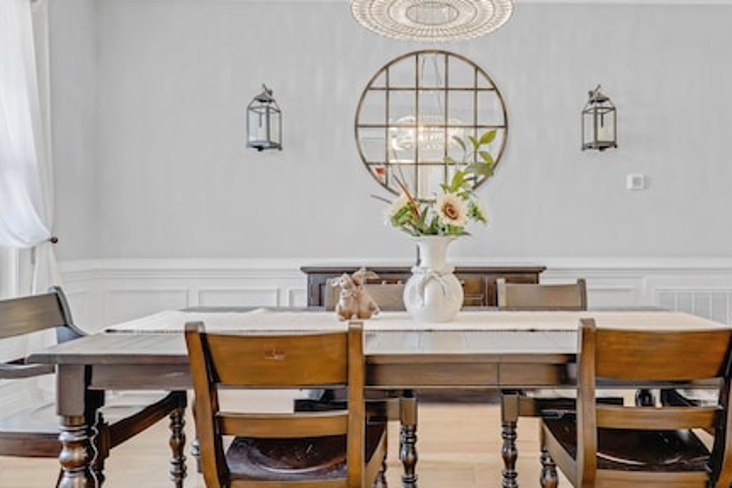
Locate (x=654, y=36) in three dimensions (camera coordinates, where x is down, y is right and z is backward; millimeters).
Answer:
(-1380, 1922, -3939)

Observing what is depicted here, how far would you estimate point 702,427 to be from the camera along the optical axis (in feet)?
5.10

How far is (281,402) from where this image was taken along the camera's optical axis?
386 centimetres

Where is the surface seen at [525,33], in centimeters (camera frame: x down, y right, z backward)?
(-140, 106, -401)

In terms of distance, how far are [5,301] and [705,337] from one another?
87.8 inches

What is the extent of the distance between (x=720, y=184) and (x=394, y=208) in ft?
9.54

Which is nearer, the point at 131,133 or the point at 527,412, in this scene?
the point at 527,412

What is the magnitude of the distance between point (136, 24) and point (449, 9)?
2.76 meters

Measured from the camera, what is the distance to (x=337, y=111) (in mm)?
4133

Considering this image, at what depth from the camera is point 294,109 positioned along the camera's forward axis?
4.16 metres

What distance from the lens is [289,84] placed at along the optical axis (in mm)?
4154

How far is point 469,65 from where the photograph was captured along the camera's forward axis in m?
4.04

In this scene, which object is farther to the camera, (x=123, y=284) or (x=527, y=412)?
(x=123, y=284)

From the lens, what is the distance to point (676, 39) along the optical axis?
12.9 ft

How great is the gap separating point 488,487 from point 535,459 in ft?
1.25

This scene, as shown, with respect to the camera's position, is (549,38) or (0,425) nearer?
(0,425)

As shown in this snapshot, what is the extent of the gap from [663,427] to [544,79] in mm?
2946

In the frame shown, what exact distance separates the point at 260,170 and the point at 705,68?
304 centimetres

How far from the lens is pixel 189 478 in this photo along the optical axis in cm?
273

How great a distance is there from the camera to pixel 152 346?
190cm

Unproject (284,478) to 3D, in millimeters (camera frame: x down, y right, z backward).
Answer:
(614, -209, -1679)
